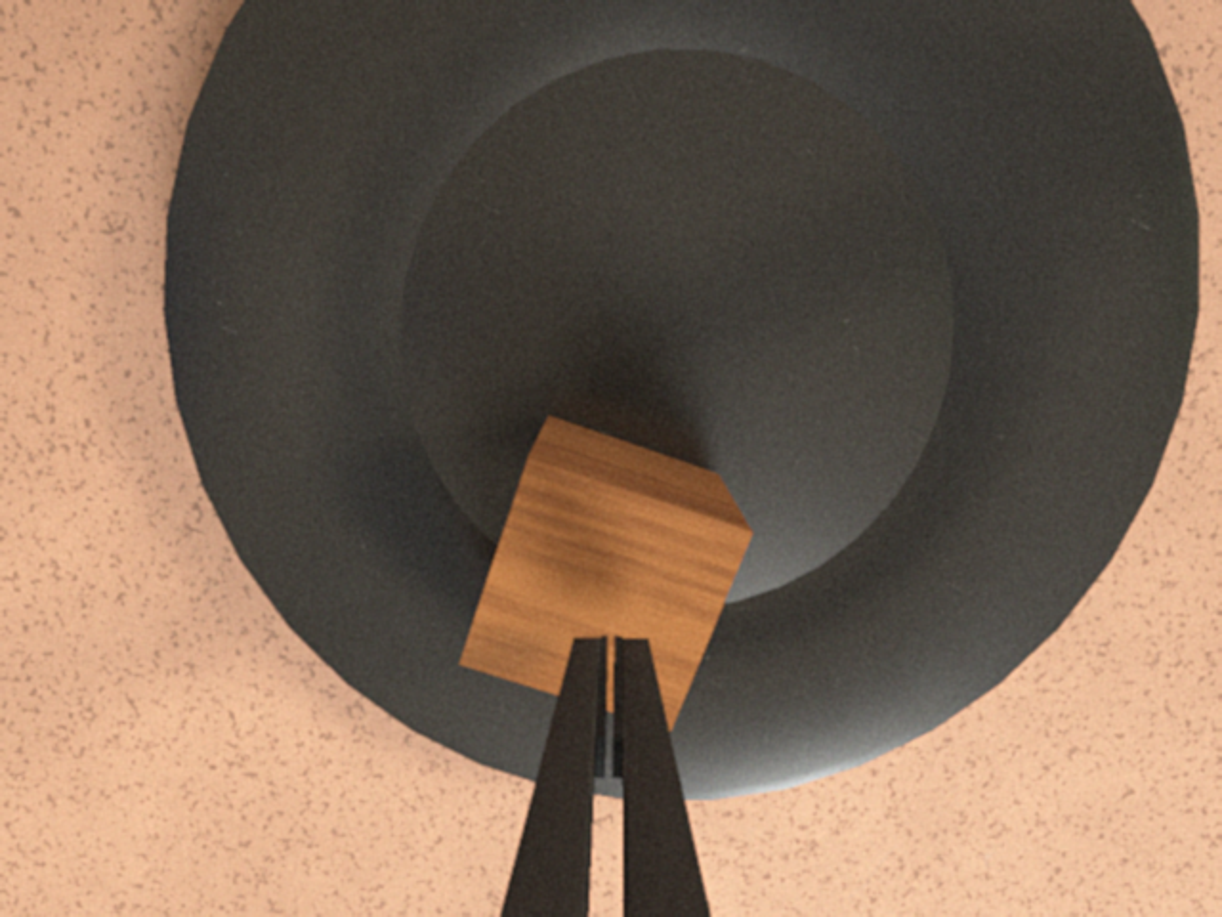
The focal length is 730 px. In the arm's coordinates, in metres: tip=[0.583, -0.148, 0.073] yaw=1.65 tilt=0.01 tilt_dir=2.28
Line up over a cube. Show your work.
Cube: at (608, 562)
Spot straight below the gripper: (610, 628)
Error right in the image ≈ -0.001 m
Error up in the image ≈ 0.013 m
Image right, in the arm's axes = (cos(yaw), sin(yaw)) = (cos(1.65), sin(1.65)) = (-0.079, 0.997)
Image up, in the arm's axes = (-sin(yaw), cos(yaw)) = (-0.997, -0.079)
Move = error right × image right + error up × image up = -0.001 × (-0.079, 0.997) + 0.013 × (-0.997, -0.079) = (-0.013, -0.002) m
New position = tip + move = (0.583, -0.148) + (-0.013, -0.002) = (0.570, -0.150) m
Distance to move = √((-0.013)² + (-0.002)²) = 0.013 m
Lined up already (within 0.02 m)? 0.013 < 0.02, so yes
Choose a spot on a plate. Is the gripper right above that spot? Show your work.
Plate: at (697, 298)
Spot straight below the gripper: (610, 628)
Error right in the image ≈ 0.019 m
Error up in the image ≈ 0.061 m
Image right, in the arm's axes = (cos(yaw), sin(yaw)) = (cos(1.65), sin(1.65)) = (-0.079, 0.997)
Image up, in the arm's axes = (-sin(yaw), cos(yaw)) = (-0.997, -0.079)
Move = error right × image right + error up × image up = 0.019 × (-0.079, 0.997) + 0.061 × (-0.997, -0.079) = (-0.062, 0.014) m
New position = tip + move = (0.583, -0.148) + (-0.062, 0.014) = (0.521, -0.134) m
Distance to move = √((-0.062)² + 0.014²) = 0.064 m
Lined up (within 0.02 m)? 0.064 ≥ 0.02, so no
